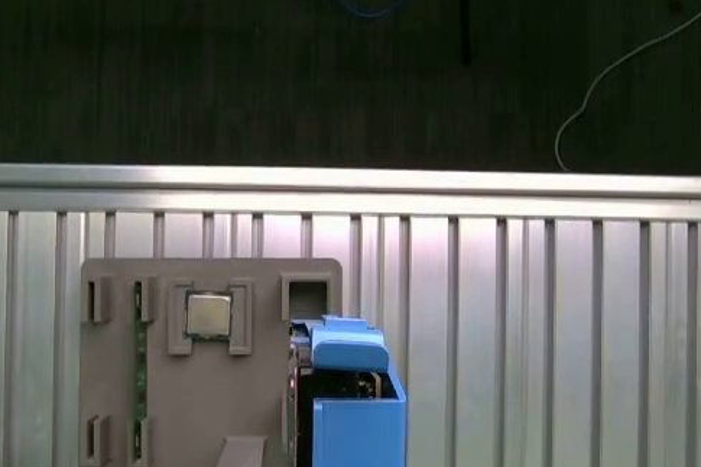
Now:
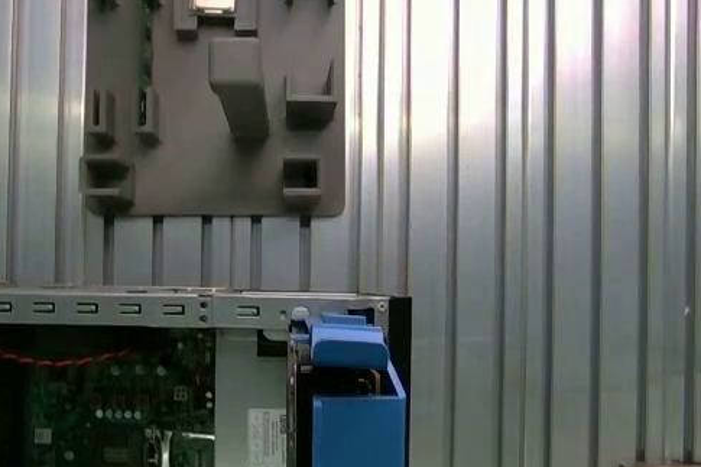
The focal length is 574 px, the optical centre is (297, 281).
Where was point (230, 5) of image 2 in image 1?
[225, 328]
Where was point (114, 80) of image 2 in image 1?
[109, 401]
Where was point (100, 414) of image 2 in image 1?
out of view
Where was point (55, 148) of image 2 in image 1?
[50, 463]
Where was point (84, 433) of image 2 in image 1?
out of view
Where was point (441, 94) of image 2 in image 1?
[439, 406]
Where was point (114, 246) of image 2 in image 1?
out of view
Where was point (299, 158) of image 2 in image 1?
out of view
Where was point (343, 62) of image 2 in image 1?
hidden
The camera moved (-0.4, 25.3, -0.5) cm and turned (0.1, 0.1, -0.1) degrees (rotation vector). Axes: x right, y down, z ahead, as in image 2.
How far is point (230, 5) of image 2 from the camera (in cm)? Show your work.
Same point in image 1: (225, 328)
Lens distortion: small
Corrected for the turn = (225, 328) rotated by (-0.1, -0.1, 0.1) degrees = (224, 329)
Disparity in y = 329 - 5 = 324 px
Pixels from centre = 329 - 281 = 48 px
Depth = (focal length * move down - pixels from centre * move ahead) / disparity = (574 * 25.3 - 48 * (-0.5)) / 324 = (14522.2 - (-24)) / 324 = 14546.2 / 324 = 44.9 cm
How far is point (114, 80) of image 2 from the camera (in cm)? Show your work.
Same point in image 1: (109, 401)
Lens distortion: small
Corrected for the turn = (109, 401) rotated by (-0.1, -0.1, 0.1) degrees = (108, 402)
Disparity in y = 402 - 80 = 322 px
Pixels from centre = 402 - 281 = 121 px
Depth = (focal length * move down - pixels from centre * move ahead) / disparity = (574 * 25.3 - 121 * (-0.5)) / 322 = (14522.2 - (-60.5)) / 322 = 14582.7 / 322 = 45.3 cm
